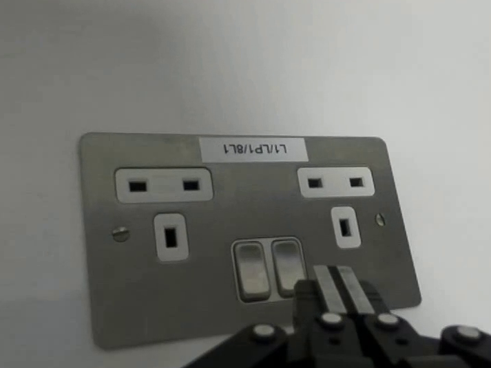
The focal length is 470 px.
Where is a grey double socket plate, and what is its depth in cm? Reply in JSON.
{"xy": [136, 296], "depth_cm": 17.8}
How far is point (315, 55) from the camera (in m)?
0.24
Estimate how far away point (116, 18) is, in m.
0.21
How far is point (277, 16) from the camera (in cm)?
23.6
